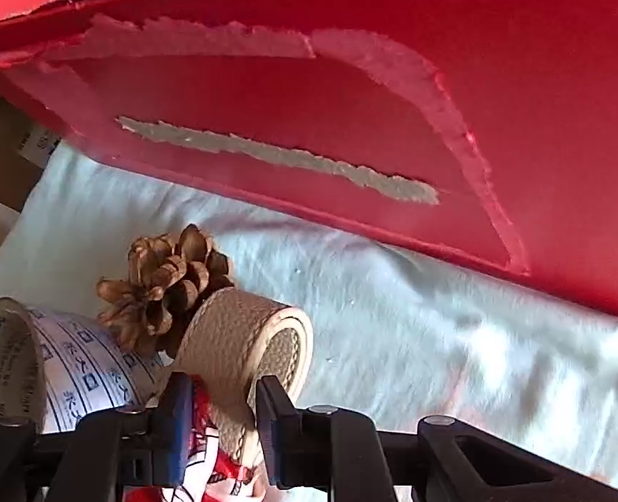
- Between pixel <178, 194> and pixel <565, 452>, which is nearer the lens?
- pixel <565, 452>
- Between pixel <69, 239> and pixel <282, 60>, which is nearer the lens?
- pixel <282, 60>
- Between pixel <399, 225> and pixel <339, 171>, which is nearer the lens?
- pixel <339, 171>
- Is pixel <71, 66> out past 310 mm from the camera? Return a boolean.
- false
